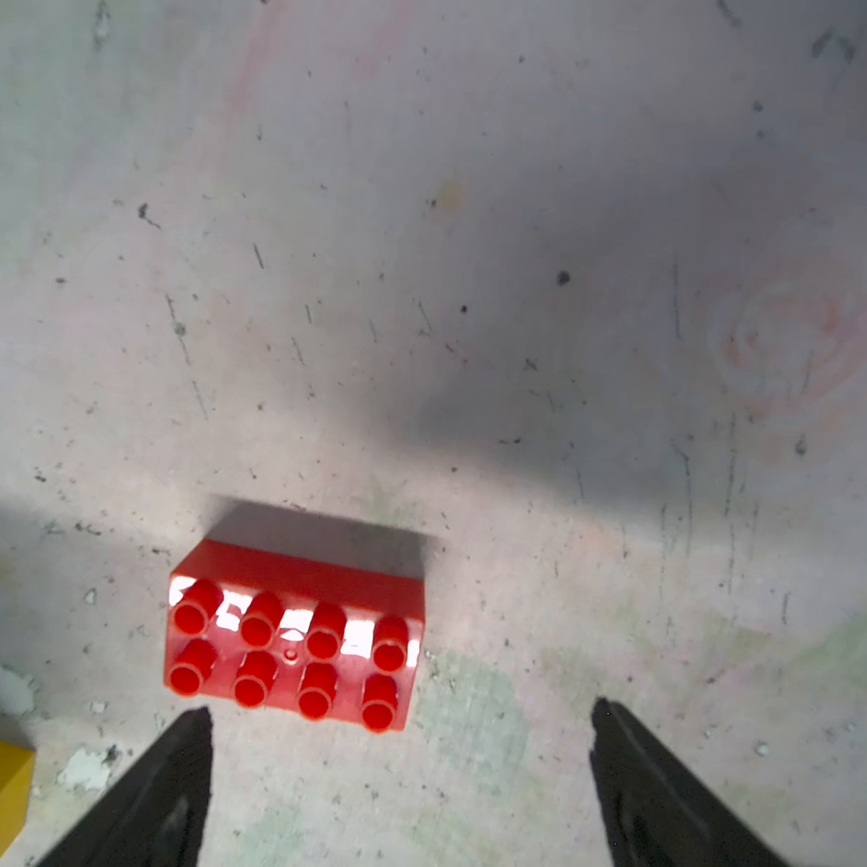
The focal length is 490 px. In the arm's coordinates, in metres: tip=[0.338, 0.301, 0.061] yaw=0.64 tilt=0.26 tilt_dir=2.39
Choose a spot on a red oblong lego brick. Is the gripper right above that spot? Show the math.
Red oblong lego brick: pixel (294, 645)
Going straight down, the gripper lands at: (397, 650)
Gap right in the image ≈ -0.026 m
Gap up in the image ≈ -0.001 m
Image right, in the arm's axes = (cos(yaw), sin(yaw)) = (cos(0.64), sin(0.64)) = (0.802, 0.597)
Image up, in the arm's axes = (-sin(yaw), cos(yaw)) = (-0.597, 0.802)
Move = gap right · image right + gap up · image up = -0.026 · (0.802, 0.597) + (-0.001) · (-0.597, 0.802) = (-0.020, -0.016) m
Goal = tip + move = (0.338, 0.301) + (-0.020, -0.016) = (0.318, 0.285) m
Distance to move = √((-0.020)² + (-0.016)²) = 0.026 m
Lined up (within 0.02 m)? 0.026 ≥ 0.02, so no
